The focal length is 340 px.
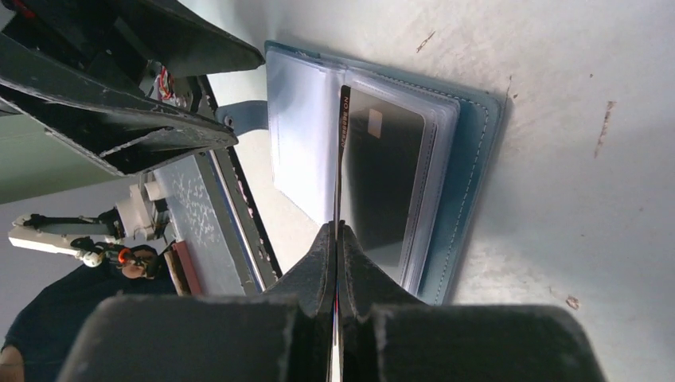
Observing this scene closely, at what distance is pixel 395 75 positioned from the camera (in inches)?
5.71

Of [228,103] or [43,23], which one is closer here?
[43,23]

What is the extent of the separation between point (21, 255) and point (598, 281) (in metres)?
2.103

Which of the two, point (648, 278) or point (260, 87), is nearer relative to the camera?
point (648, 278)

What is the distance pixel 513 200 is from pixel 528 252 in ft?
0.064

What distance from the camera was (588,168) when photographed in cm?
9.8

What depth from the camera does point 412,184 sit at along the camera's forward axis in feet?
0.454

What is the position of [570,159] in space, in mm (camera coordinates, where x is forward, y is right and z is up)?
(101, 68, 9)

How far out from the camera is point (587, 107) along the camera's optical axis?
9.4 cm

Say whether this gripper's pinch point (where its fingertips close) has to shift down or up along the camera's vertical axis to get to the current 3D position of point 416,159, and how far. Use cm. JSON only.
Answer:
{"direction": "up", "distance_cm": 2.9}

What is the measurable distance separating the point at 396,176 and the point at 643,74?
0.082m

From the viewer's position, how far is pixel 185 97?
377 mm

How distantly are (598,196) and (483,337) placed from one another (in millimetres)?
91

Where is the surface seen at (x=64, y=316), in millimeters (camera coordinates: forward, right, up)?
(951, -774, -351)

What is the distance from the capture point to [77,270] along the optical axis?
1090 millimetres

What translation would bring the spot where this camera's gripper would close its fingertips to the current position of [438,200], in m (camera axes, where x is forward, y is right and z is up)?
(-0.013, 0.040, 0.013)

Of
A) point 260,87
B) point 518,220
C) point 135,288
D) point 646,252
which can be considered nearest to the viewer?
point 646,252

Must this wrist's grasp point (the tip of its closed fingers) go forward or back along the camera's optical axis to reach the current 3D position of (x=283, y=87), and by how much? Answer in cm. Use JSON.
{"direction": "forward", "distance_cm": 5.6}

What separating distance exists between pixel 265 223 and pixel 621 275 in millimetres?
269

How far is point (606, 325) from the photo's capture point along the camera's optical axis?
10.6 centimetres

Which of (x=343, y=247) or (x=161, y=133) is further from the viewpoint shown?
(x=161, y=133)

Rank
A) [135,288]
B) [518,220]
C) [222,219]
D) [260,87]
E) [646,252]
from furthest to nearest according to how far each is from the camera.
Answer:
1. [135,288]
2. [222,219]
3. [260,87]
4. [518,220]
5. [646,252]

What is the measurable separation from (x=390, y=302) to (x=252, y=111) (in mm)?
192

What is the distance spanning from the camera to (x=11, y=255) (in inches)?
60.06

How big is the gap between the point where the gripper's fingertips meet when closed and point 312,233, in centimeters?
10.0

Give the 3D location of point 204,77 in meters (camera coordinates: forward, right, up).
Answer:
(0.344, -0.137, 0.114)

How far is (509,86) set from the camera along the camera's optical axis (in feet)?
0.359
